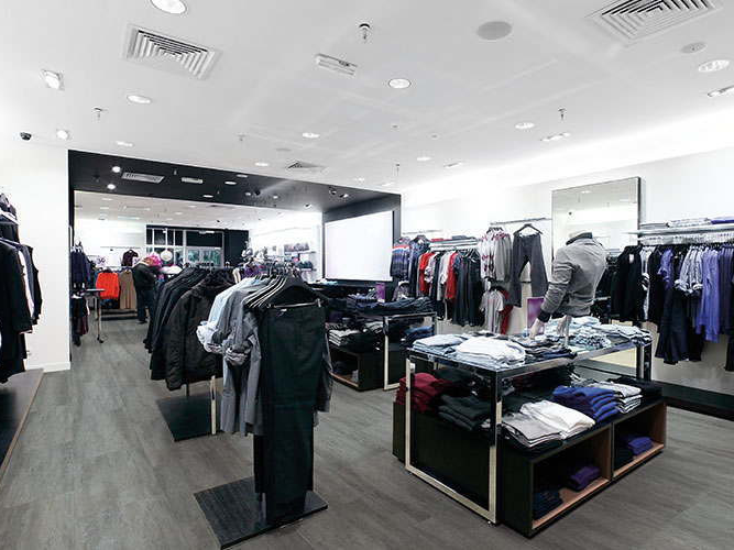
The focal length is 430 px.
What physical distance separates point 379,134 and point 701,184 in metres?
3.72

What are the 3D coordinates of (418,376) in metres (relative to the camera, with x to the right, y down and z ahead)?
(0.37, 0.70, 2.92)

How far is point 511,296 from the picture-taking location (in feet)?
20.9

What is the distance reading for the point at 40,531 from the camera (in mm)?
2529

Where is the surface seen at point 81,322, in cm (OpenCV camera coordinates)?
(-537, 91, 863)

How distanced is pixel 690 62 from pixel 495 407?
3171 mm

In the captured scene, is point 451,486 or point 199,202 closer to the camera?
point 451,486

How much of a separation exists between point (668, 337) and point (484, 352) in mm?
3092

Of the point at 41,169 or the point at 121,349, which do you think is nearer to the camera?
the point at 41,169

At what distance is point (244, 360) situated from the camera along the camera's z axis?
7.76 ft

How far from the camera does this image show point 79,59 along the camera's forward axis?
3581mm

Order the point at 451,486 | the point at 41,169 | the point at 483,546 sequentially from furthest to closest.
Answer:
the point at 41,169 > the point at 451,486 > the point at 483,546

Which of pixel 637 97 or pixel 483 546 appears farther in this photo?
pixel 637 97

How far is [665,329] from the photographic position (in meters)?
4.25

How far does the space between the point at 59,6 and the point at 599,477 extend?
181 inches

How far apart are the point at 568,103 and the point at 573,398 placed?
2.97 meters

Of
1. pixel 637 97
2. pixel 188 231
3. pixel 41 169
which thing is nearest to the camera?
pixel 637 97

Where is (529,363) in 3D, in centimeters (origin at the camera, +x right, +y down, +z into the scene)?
(98, 53, 246)

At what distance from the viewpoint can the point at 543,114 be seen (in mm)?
4400

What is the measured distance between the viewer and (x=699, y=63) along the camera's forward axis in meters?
3.17

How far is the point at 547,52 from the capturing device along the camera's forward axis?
3.10 m

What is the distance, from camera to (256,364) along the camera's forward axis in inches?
91.6

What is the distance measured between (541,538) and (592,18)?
3.18 meters
